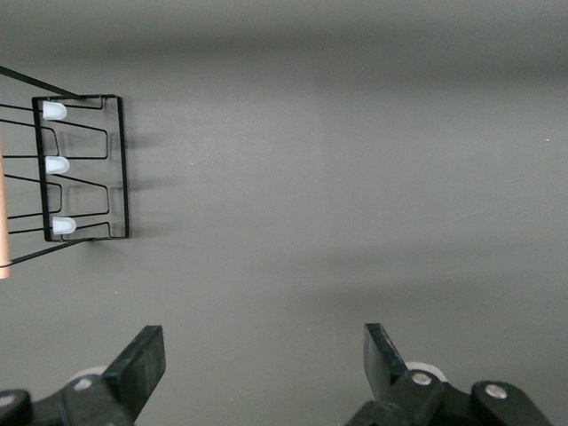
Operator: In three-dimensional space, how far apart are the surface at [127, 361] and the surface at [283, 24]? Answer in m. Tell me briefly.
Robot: Around 0.54 m, point to point.
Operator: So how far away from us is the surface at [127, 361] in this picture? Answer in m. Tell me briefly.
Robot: About 0.12 m.
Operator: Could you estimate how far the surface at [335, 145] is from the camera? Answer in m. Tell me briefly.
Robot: 0.55 m from the camera.
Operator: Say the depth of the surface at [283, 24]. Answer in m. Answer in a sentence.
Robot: That's 0.53 m.
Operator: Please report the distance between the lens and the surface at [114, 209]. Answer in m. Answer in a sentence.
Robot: Its depth is about 0.56 m.
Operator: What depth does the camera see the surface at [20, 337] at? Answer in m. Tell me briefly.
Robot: Approximately 0.57 m.
